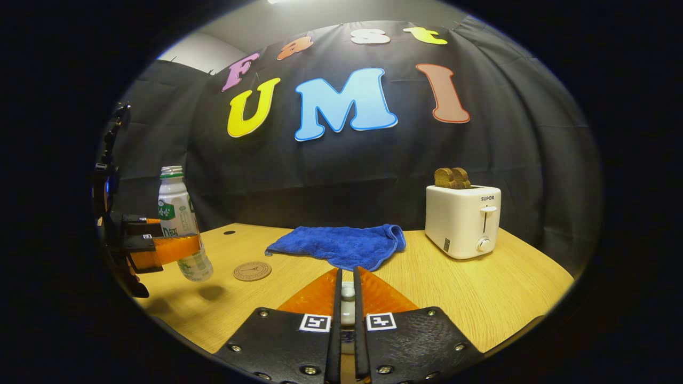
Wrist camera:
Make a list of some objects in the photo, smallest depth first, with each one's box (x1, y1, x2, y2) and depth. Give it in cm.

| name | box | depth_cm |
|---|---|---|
| white toaster | [425, 185, 501, 259] | 25.1 |
| round wooden coaster | [233, 261, 272, 281] | 29.2 |
| blue towel | [265, 224, 406, 271] | 37.9 |
| colorful letter cutout | [416, 63, 470, 123] | 44.1 |
| colorful letter cutout | [295, 68, 398, 141] | 47.4 |
| colorful letter cutout | [227, 78, 281, 138] | 58.6 |

